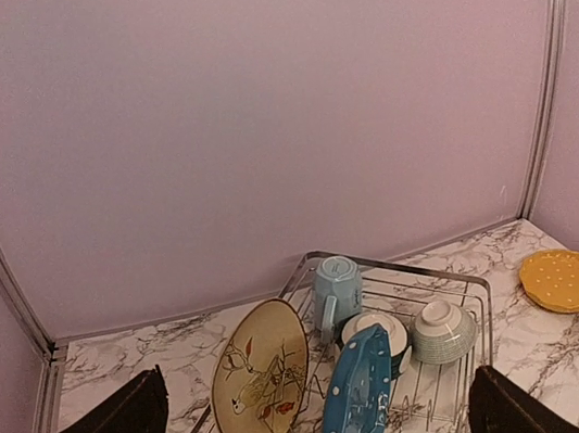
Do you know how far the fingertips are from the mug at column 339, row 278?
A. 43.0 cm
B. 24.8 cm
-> A. 43.0 cm
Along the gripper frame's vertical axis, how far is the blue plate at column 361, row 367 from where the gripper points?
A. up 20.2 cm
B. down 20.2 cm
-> B. down 20.2 cm
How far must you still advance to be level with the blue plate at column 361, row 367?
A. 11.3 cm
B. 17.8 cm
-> B. 17.8 cm
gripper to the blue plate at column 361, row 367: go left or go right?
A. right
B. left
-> A. right
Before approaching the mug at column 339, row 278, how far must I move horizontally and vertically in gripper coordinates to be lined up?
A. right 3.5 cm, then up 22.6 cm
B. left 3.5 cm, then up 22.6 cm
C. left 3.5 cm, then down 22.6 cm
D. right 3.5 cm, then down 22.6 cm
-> D. right 3.5 cm, then down 22.6 cm
